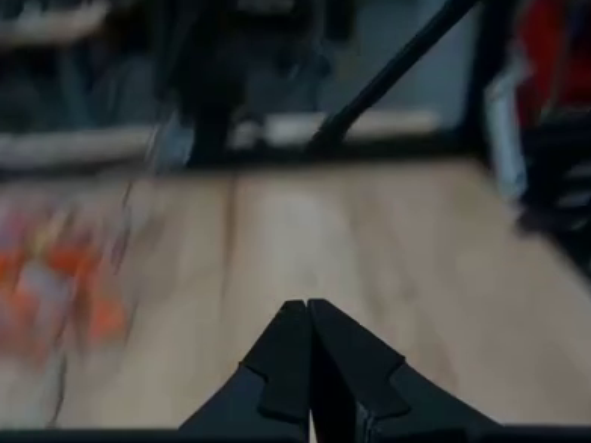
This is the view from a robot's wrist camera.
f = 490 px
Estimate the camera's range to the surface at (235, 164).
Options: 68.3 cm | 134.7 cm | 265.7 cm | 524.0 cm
68.3 cm
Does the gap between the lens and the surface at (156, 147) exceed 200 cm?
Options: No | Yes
No
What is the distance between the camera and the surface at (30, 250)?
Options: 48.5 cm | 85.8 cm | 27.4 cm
48.5 cm
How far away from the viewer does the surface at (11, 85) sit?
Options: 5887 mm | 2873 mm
2873 mm
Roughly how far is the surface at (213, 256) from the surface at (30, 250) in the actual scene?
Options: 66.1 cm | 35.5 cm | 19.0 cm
19.0 cm
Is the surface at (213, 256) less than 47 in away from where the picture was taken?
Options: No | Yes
Yes
